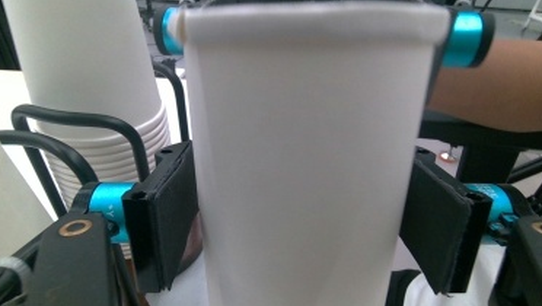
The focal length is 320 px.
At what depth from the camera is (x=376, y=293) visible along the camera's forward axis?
87mm

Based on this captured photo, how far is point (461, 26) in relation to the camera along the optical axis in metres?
0.093

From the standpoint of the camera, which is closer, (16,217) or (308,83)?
(308,83)

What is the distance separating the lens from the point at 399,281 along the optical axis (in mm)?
335

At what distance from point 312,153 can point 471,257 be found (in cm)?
4.7

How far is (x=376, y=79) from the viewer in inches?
2.48

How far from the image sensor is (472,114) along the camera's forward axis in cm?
30.7

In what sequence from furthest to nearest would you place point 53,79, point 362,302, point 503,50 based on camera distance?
1. point 503,50
2. point 53,79
3. point 362,302

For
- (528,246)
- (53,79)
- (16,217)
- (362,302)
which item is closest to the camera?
(528,246)

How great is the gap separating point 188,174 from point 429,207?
66mm

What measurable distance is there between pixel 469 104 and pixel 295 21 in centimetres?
30.2

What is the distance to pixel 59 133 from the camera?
16.1 centimetres

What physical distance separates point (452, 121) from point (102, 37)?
0.323 metres

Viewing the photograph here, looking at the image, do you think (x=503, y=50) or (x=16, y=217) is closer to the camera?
(x=16, y=217)

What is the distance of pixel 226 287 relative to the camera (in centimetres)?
8.5

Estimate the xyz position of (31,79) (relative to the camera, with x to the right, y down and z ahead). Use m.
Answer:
(-0.118, -0.036, 0.152)

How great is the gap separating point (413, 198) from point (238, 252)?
0.050 meters

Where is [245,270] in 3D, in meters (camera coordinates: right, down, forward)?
(-0.007, 0.030, 0.081)

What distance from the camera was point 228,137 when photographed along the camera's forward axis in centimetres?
6.8

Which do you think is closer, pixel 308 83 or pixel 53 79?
pixel 308 83

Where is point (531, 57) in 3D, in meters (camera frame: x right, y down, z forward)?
(0.228, -0.084, 0.284)

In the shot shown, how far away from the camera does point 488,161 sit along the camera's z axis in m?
0.360
